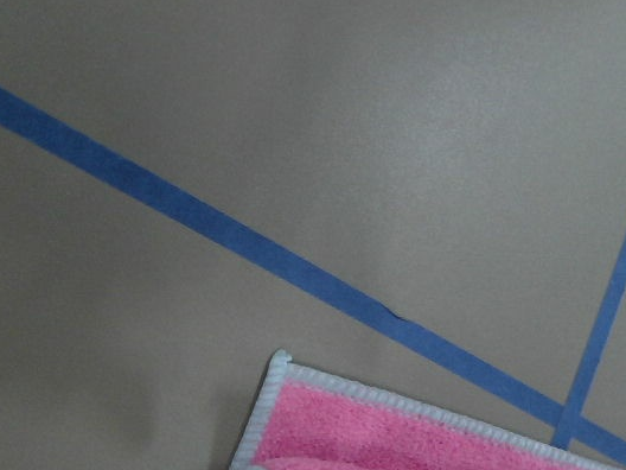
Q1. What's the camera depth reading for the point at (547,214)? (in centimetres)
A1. Approximately 23.7 centimetres

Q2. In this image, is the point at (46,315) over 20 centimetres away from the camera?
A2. No

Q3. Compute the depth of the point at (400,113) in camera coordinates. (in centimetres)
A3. Approximately 21.6 centimetres

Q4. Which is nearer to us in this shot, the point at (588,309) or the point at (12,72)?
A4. The point at (12,72)

